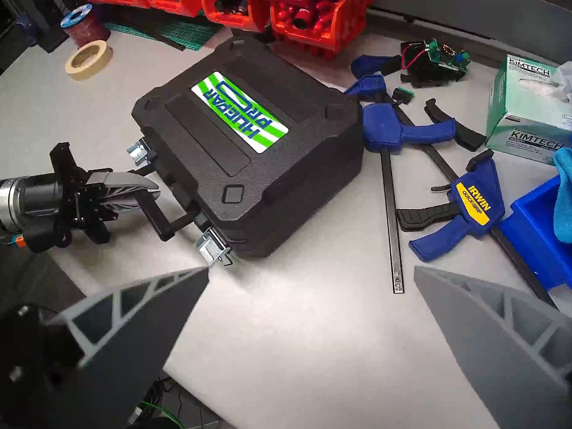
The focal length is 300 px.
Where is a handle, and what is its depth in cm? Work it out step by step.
Pixel: (439, 242)
Edges: (415, 254), (468, 225)
Size in the image = √((468 − 415)² + (254 − 225)²) = 60 px
Actual size ≈ 7.3 cm
Depth = focal length × actual size ÷ size in the image = 300 × 7.3 ÷ 60 = 36.5 cm
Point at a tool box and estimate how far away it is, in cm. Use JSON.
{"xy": [257, 144], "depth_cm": 32.9}
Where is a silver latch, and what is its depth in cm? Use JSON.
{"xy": [210, 244], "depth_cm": 33.3}
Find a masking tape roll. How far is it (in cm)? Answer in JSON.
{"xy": [94, 56], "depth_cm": 65.6}
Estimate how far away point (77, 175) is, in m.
0.345
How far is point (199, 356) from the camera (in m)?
0.334
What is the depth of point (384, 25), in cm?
57.7
